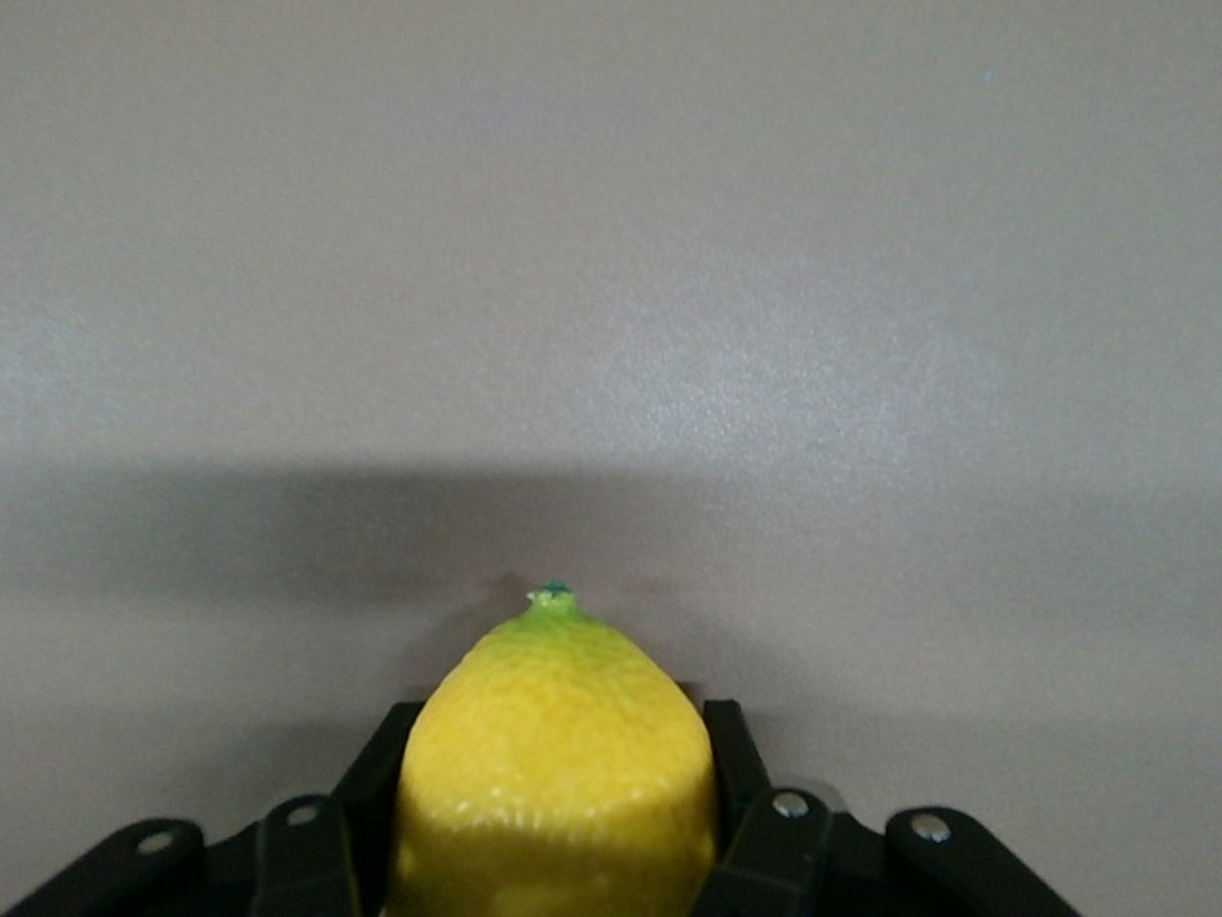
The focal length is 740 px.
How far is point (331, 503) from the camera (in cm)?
15.4
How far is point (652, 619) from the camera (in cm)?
15.6
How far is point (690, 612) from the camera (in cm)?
15.6
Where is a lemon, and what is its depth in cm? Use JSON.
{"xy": [558, 797], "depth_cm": 10.9}
